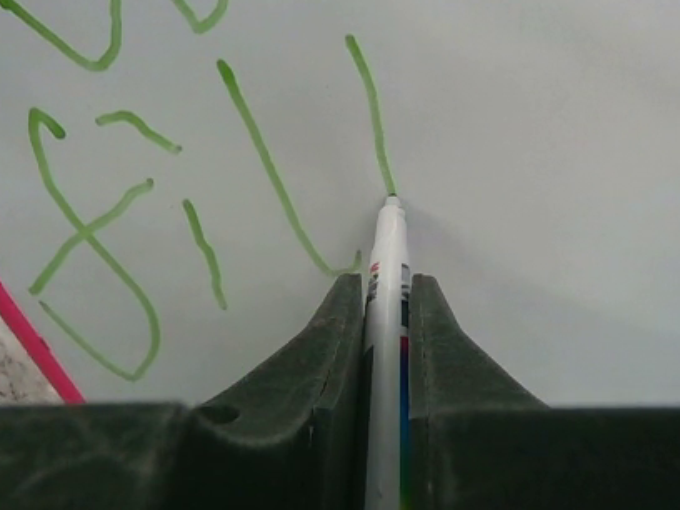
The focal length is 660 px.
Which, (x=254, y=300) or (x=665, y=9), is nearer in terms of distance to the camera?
(x=665, y=9)

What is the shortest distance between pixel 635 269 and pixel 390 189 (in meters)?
0.084

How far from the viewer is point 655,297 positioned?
0.205 meters

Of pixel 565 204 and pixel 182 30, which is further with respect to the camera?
pixel 565 204

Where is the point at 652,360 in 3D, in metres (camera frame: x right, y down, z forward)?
(0.108, 0.037, 0.218)

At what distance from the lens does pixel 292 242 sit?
0.623ft

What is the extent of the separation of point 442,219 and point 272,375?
0.104 metres

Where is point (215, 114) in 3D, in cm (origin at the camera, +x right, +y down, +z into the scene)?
(-3.2, -3.6, 17.1)

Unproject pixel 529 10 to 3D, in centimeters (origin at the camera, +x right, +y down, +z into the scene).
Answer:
(4.9, -6.3, 16.1)

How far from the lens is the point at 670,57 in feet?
0.551

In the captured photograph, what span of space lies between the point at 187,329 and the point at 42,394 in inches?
7.33

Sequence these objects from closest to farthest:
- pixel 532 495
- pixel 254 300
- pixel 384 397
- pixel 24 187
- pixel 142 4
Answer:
1. pixel 532 495
2. pixel 384 397
3. pixel 142 4
4. pixel 24 187
5. pixel 254 300

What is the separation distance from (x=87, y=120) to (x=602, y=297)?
0.520 ft

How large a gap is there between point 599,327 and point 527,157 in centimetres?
6.7

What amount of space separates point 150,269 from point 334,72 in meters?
0.076

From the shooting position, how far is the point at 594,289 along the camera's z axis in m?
0.202

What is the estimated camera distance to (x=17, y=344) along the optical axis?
361 mm

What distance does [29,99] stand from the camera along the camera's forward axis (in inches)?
6.60

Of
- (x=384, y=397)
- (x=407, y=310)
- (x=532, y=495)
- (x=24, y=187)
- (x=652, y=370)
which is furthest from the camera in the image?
(x=652, y=370)

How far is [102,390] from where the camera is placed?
0.212 m

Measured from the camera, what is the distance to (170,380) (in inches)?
8.30

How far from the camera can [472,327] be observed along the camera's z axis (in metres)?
0.208

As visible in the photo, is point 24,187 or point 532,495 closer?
point 532,495
